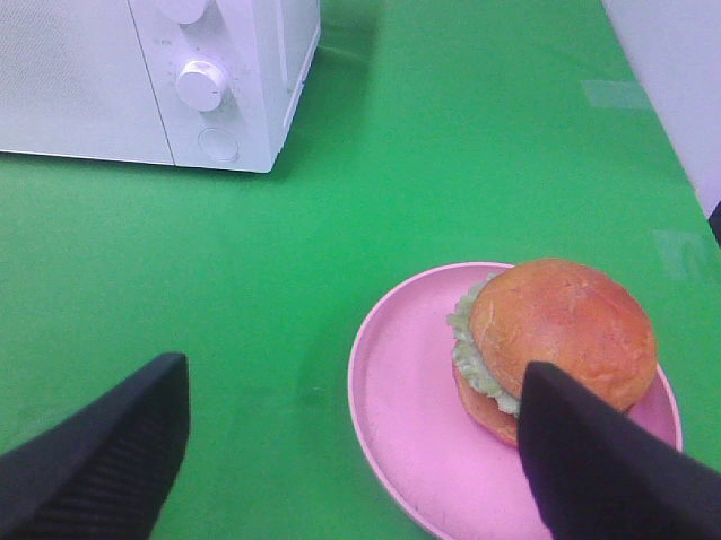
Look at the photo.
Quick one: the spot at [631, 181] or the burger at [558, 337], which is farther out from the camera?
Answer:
The spot at [631, 181].
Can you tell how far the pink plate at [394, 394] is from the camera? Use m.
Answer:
0.385m.
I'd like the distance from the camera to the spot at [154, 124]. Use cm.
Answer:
48.4cm.
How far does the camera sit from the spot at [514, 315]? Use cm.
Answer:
32.5cm.
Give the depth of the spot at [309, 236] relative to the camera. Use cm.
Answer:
48.5cm.
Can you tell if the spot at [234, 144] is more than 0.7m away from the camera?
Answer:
No.
